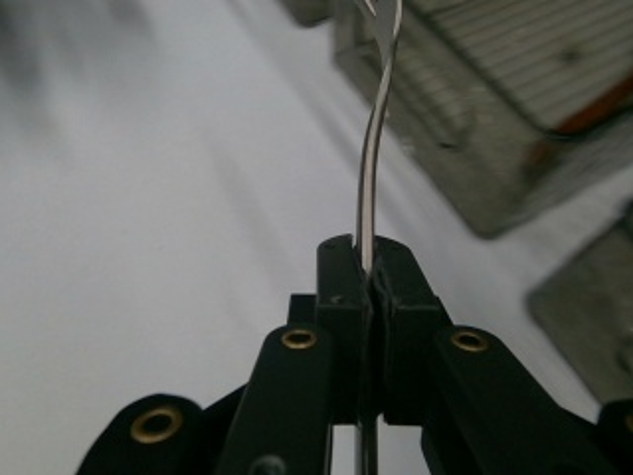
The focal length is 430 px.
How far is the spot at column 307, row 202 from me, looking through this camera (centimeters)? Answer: From the lens, the spot at column 307, row 202 is about 21.9 centimeters away.
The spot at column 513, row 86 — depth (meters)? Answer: The spot at column 513, row 86 sits 0.251 meters from the camera.
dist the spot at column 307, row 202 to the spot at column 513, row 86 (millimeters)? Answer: A straight line from the spot at column 307, row 202 to the spot at column 513, row 86 would be 143 millimeters long.
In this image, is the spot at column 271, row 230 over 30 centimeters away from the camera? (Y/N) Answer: N
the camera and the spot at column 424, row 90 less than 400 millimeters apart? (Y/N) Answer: Y
